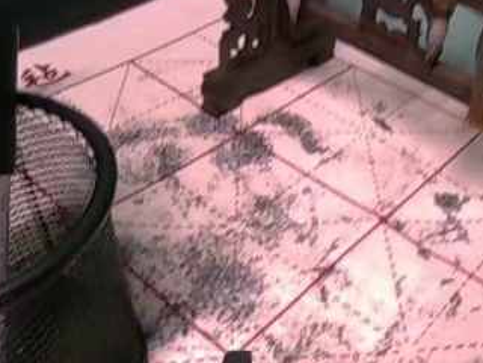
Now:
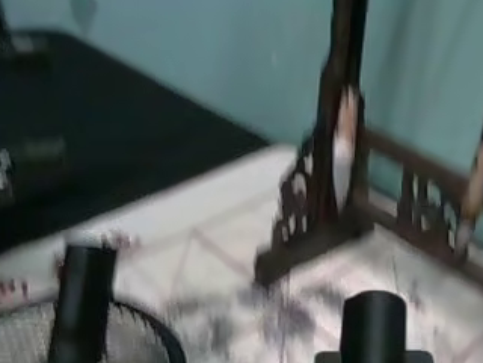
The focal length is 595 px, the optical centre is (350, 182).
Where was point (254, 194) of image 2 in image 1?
[199, 25]
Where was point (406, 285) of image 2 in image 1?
[371, 108]
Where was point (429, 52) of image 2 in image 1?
out of view
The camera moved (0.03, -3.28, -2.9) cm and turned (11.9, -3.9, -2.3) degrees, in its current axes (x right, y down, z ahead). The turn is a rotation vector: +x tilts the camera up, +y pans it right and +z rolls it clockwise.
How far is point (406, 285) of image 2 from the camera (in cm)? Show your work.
Same point in image 1: (371, 108)
Lens distortion: small
Corrected for the turn = (371, 108) rotated by (-11.9, 3.9, 2.3) degrees = (412, 234)
Shift in y = 234 - 285 = -51 px
Pixels from centre = 234 - 182 = 52 px
Depth = (focal length × move down - pixels from centre × move ahead) / shift = (595 × (-3.28) - 52 × (-2.9)) / (-51) = (-1951.6 - (-150.8)) / (-51) = -1800.8 / (-51) = 35.3 cm
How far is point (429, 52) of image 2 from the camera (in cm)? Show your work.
Same point in image 1: out of view, so can't triangulate
Estimated depth ≈ 42.3 cm
